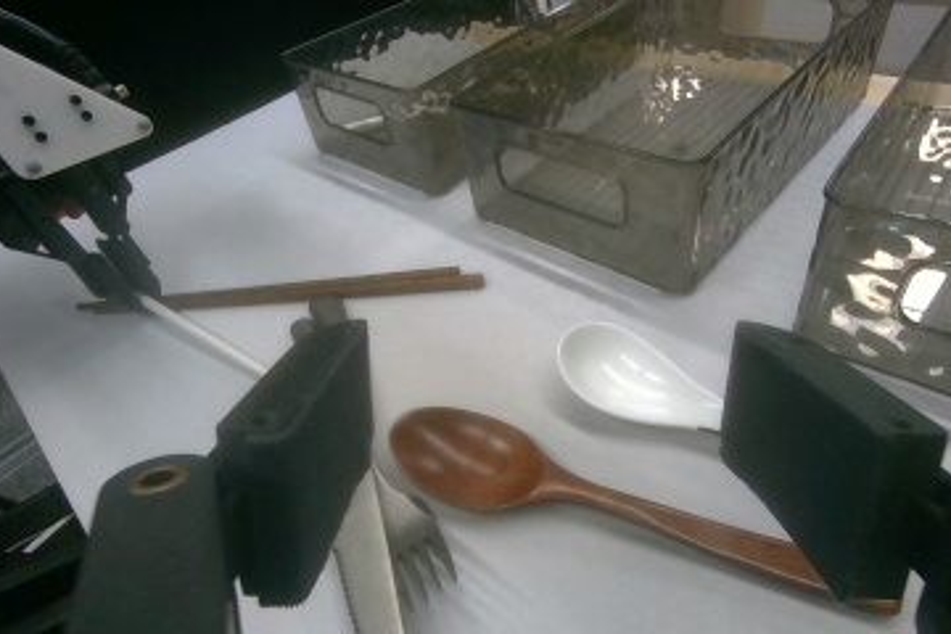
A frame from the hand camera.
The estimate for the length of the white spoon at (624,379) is seven centimetres.
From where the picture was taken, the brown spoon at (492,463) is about twenty-two centimetres away.
